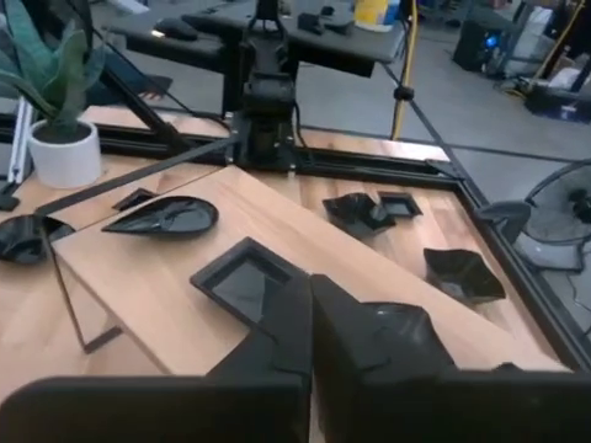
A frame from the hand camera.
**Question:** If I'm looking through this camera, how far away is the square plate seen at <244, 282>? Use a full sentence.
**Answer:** The square plate seen at <244, 282> appears at a camera distance of 27.3 cm.

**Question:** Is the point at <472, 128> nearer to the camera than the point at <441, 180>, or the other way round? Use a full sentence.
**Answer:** Between the point at <441, 180> and the point at <472, 128>, the one more in the foreground is the point at <441, 180>.

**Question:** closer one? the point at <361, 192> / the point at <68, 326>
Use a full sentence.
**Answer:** Checking the point at <361, 192> against the point at <68, 326>, the one with less depth is the point at <68, 326>.

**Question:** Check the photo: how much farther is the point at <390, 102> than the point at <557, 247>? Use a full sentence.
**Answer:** The point at <390, 102> sits deeper in the scene than the point at <557, 247>, by 125.5 cm.

